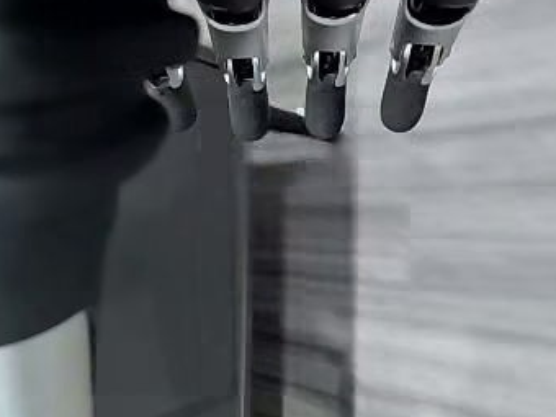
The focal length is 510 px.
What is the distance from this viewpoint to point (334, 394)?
783 mm

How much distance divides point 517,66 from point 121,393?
57.4 centimetres

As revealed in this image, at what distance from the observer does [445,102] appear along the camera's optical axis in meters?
0.686

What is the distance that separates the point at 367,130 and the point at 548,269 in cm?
31.3

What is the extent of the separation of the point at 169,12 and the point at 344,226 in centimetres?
72.7

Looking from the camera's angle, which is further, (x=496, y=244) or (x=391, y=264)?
(x=391, y=264)

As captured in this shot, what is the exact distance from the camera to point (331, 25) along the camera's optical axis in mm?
144

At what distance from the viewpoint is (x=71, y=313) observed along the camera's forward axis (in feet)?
0.217

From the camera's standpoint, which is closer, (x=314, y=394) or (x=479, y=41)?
(x=479, y=41)

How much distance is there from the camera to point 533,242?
606mm

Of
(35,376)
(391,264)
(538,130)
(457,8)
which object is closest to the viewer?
(35,376)

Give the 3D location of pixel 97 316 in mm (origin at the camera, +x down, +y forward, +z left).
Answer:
(98, 457, 162)

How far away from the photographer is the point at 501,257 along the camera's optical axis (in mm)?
630

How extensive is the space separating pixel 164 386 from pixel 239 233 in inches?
7.28

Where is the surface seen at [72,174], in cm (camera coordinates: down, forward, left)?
(-0.4, 5.8, 2.3)

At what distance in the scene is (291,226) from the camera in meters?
0.844

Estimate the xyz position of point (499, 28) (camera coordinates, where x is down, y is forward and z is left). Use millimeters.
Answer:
(-219, 644, -272)

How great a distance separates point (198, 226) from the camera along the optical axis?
54.3 centimetres

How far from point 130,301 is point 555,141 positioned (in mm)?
501

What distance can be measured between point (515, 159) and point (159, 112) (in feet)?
2.072

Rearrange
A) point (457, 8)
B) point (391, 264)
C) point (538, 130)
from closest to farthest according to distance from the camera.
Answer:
point (457, 8) → point (538, 130) → point (391, 264)

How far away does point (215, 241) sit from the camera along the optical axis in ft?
1.832

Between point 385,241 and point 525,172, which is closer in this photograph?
point 525,172
